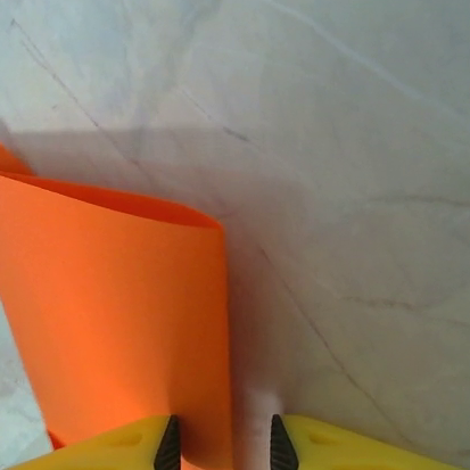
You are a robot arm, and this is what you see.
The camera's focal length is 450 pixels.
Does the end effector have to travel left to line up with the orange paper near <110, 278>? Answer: yes
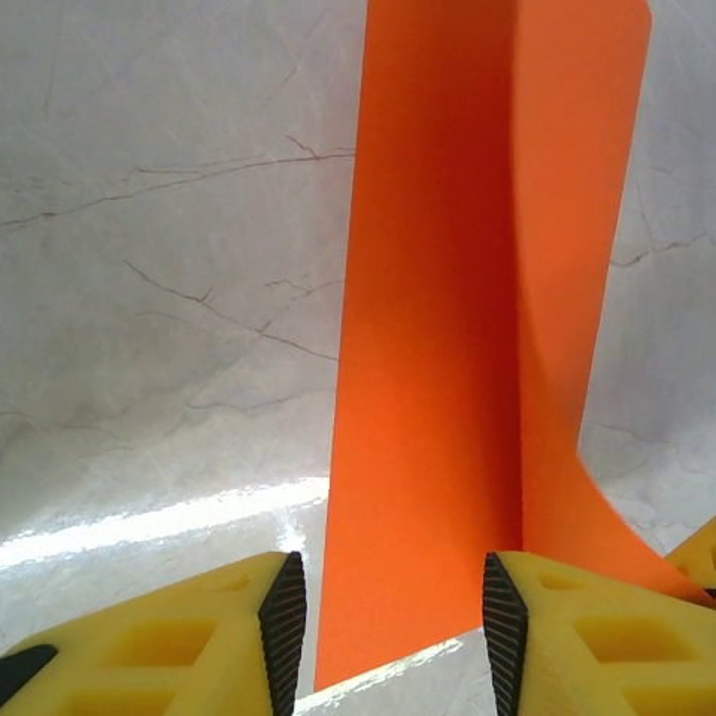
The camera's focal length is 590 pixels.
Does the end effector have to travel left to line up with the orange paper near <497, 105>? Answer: no
